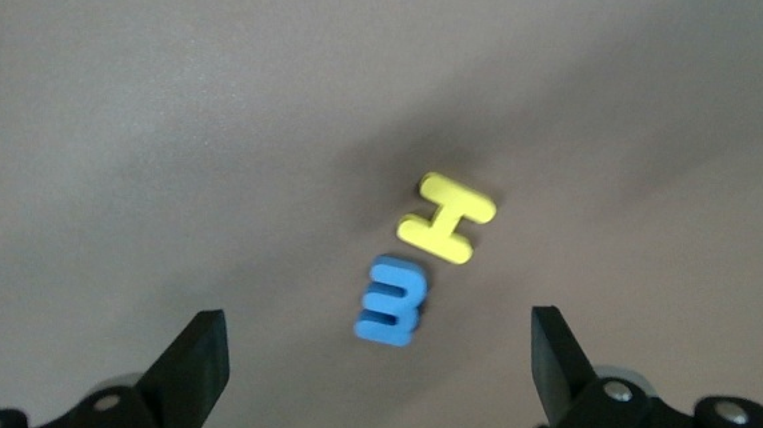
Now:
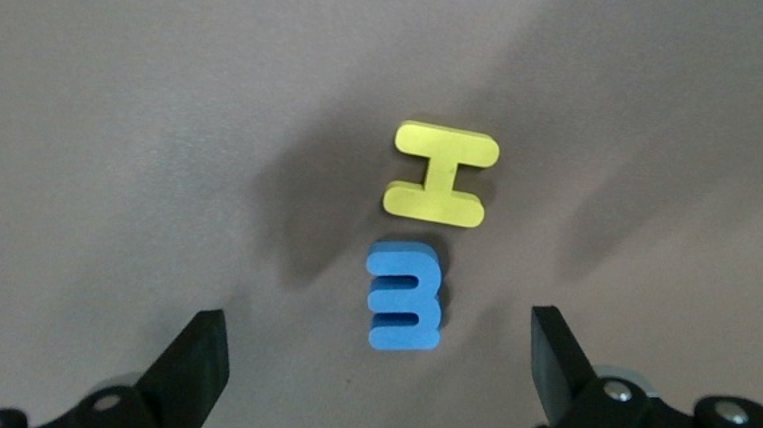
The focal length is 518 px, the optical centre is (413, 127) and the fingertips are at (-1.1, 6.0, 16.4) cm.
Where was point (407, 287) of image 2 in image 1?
[396, 296]
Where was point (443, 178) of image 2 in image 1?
[448, 222]
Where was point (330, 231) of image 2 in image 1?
[348, 238]
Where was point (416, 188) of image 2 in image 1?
[425, 224]
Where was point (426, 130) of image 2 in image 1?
[445, 184]
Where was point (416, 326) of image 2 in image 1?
[395, 326]
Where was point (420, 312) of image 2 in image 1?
[401, 317]
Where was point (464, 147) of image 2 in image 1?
[471, 204]
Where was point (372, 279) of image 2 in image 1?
[371, 283]
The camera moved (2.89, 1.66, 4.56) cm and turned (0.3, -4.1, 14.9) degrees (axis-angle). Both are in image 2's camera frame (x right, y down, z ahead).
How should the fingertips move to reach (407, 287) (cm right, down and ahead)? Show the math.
In image 1: (396, 296)
Lens distortion: small
Corrected for the turn = (396, 296) rotated by (-0.3, 4.1, -14.9) degrees = (477, 293)
Parallax in x = 477 - 407 = 70 px
Pixels from centre = 477 - 413 = 64 px
Depth = (focal length * move right - pixels from centre * move ahead) / parallax = (518 * 2.89 - 64 * 4.56) / 70 = (1497.02 - 291.84) / 70 = 1205.18 / 70 = 17.2 cm
Right of the camera = (x - centre x) * depth / focal length = (407 - 413) * 17.2 / 518 = -0.2 cm
Down from the camera = (y - centre y) * depth / focal length = (287 - 127) * 17.2 / 518 = 5.3 cm
Offset = (right, down, depth) - fingertips = (-0.2, 5.3, 17.2) - (-1.1, 6.0, 16.4) = (0.9, -0.7, 0.8) cm
Would closing now pinch that exact spot? maybe
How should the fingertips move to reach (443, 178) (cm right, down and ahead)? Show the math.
In image 1: (448, 222)
Lens distortion: small
Corrected for the turn = (448, 222) rotated by (-0.3, 4.1, -14.9) degrees = (509, 209)
Parallax in x = 509 - 443 = 66 px
Pixels from centre = 509 - 413 = 96 px
Depth = (focal length * move right - pixels from centre * move ahead) / parallax = (518 * 2.89 - 96 * 4.56) / 66 = (1497.02 - 437.76) / 66 = 1059.26 / 66 = 16.0 cm
Right of the camera = (x - centre x) * depth / focal length = (443 - 413) * 16.0 / 518 = 0.9 cm
Down from the camera = (y - centre y) * depth / focal length = (178 - 127) * 16.0 / 518 = 1.6 cm
Offset = (right, down, depth) - fingertips = (0.9, 1.6, 16.0) - (-1.1, 6.0, 16.4) = (2.0, -4.4, -0.4) cm
Would closing now pinch that exact spot? no
